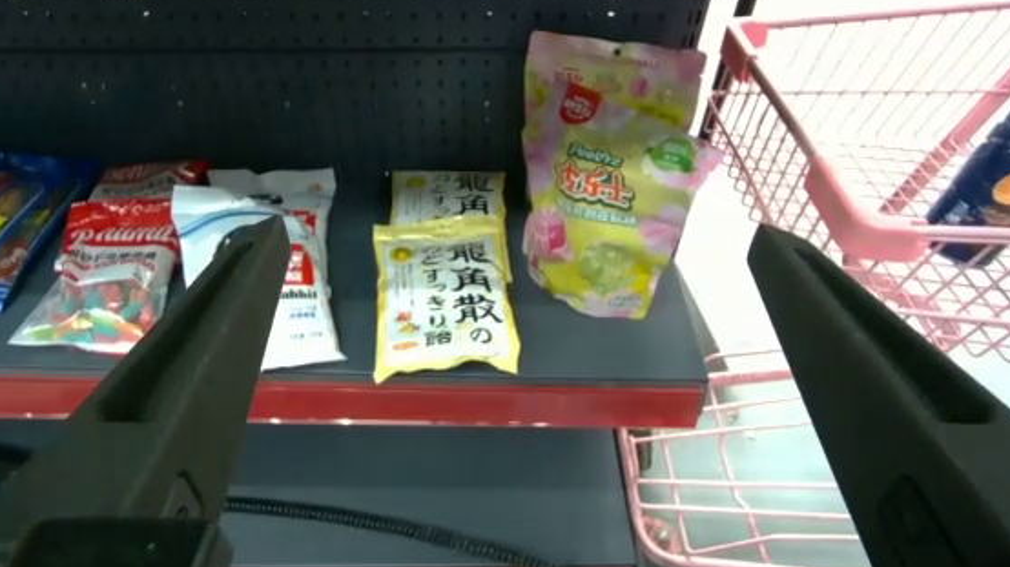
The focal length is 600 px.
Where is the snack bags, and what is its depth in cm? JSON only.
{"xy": [442, 276], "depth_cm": 56.7}
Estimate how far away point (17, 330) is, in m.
0.544
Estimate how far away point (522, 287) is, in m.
0.597
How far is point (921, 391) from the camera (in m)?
0.084
